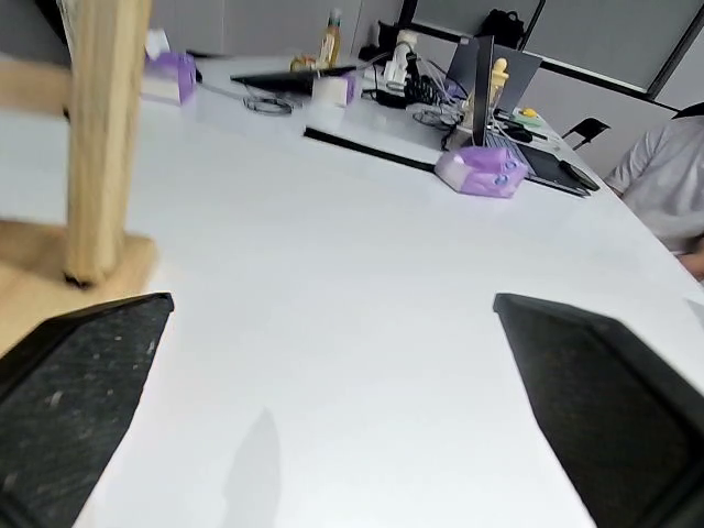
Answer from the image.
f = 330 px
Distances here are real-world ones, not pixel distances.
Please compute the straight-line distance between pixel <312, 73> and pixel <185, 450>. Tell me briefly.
Estimated: 781 mm.
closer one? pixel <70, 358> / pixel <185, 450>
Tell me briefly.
That would be pixel <70, 358>.
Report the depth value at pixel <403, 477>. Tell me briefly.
The depth is 170 mm.
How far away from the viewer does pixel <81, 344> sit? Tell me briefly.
I'd estimate 67 mm.
